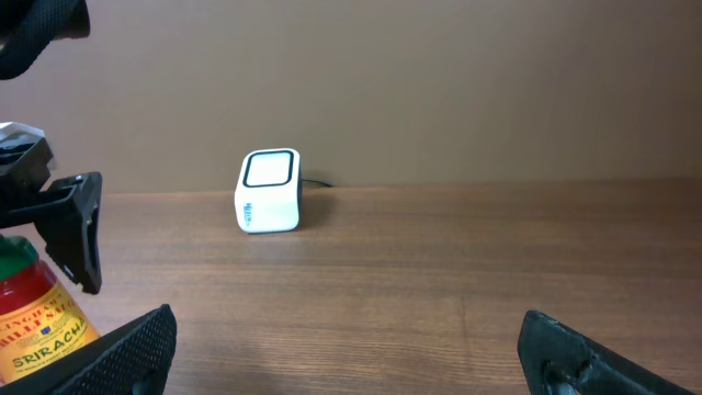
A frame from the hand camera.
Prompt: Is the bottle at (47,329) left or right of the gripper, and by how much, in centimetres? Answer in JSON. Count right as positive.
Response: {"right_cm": -19.3}

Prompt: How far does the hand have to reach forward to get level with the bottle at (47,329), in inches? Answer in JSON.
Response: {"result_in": 3.8}

